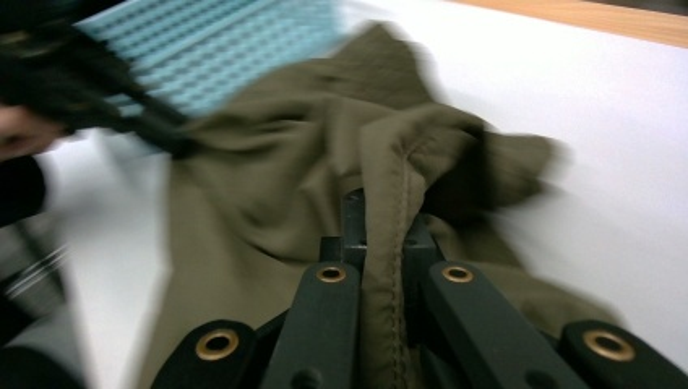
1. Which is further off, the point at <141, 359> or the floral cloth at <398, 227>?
I don't see any floral cloth in this image.
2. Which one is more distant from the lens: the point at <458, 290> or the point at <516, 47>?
Between the point at <458, 290> and the point at <516, 47>, the more distant from the lens is the point at <516, 47>.
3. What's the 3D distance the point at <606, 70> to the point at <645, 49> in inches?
The Euclidean distance from the point at <606, 70> to the point at <645, 49> measures 1.7 in.
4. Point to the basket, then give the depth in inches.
<219, 49>, 14.4 in
